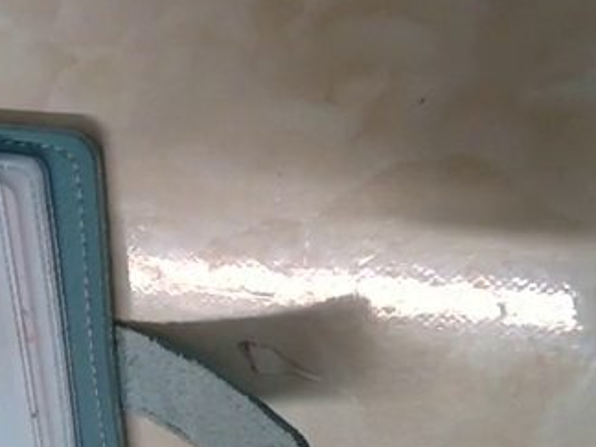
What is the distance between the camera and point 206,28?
0.12m

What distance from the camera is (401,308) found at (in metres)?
0.13

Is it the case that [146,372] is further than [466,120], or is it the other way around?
[146,372]

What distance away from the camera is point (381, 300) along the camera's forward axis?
13.1cm

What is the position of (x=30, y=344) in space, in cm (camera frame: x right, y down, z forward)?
(-5.5, 2.5, 14.4)

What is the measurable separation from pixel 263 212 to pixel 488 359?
0.05 meters

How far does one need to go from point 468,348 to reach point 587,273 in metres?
0.02

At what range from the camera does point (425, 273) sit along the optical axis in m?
0.13

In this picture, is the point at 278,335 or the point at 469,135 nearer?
the point at 469,135

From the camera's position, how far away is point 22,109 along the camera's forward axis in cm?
13.1

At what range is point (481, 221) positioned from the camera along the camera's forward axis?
0.12 metres

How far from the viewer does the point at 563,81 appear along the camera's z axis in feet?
0.36

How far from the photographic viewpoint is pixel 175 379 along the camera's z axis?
0.466 ft

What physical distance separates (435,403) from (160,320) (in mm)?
55

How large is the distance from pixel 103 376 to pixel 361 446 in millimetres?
54

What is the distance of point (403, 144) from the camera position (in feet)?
0.39

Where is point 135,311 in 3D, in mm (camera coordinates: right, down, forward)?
(-33, 18, 145)

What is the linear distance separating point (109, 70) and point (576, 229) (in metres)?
0.08

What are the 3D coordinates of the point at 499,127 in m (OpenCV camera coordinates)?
(0.031, -0.015, 0.114)

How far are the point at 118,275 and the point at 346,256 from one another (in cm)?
4.6
